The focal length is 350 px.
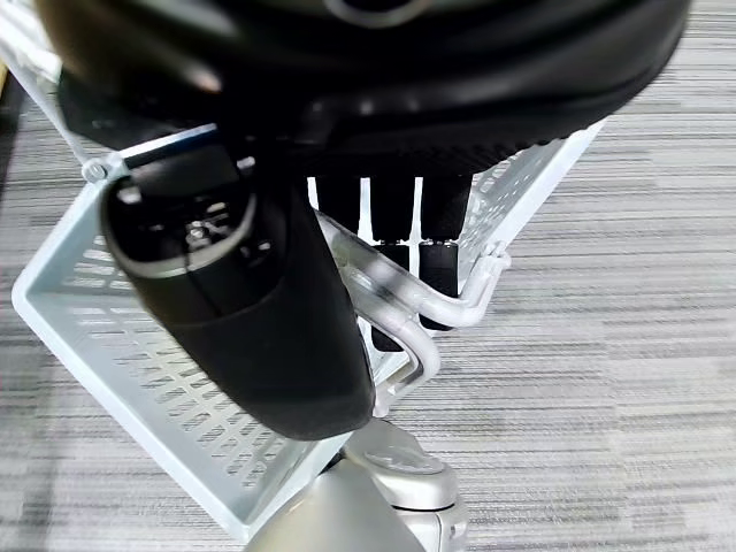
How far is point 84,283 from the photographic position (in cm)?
28.6

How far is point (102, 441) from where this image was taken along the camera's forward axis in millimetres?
579

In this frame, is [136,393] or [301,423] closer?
[301,423]

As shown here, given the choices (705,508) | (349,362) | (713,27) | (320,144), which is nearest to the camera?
(320,144)

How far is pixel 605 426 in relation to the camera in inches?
22.55

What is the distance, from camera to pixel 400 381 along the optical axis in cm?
15.8

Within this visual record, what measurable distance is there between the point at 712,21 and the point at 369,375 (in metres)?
1.165

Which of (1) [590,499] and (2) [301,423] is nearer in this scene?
(2) [301,423]

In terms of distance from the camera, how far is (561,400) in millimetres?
583

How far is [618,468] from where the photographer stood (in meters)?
0.559

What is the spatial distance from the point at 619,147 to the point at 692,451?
0.554m

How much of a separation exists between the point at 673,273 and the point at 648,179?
184 mm

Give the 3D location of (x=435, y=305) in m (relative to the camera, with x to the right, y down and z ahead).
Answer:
(0.023, 0.007, 0.119)

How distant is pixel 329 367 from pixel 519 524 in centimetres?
63.6

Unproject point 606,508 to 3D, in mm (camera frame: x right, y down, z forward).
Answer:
(377, 353, 547)

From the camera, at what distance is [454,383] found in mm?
591

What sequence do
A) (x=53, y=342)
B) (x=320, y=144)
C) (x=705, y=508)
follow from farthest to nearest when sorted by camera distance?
(x=705, y=508)
(x=53, y=342)
(x=320, y=144)

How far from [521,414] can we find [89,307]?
0.600 meters

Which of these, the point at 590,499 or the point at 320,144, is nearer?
the point at 320,144

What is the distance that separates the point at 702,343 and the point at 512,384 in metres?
0.338

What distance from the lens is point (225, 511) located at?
0.719 ft

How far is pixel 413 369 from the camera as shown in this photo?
0.442 feet

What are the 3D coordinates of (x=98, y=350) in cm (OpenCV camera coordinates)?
(-20.5, 4.9, 26.3)
